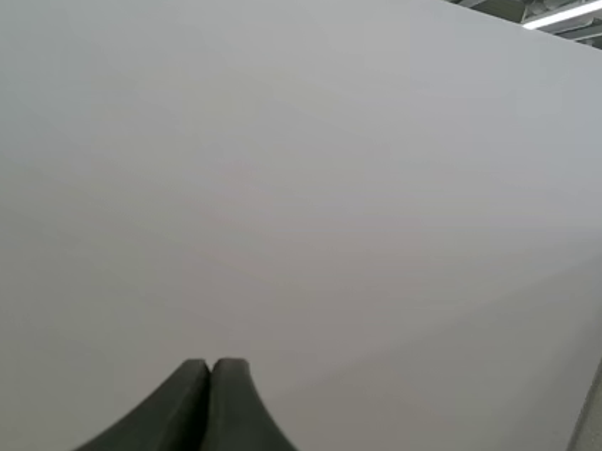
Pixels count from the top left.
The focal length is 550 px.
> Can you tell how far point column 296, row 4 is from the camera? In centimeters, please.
44.8 cm.
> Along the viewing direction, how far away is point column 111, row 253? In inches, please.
18.8 in.
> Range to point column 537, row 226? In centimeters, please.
51.8 cm.
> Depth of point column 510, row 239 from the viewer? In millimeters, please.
518 mm.
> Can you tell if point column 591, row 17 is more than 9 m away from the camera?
Nope.
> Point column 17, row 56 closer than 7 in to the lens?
Nope.
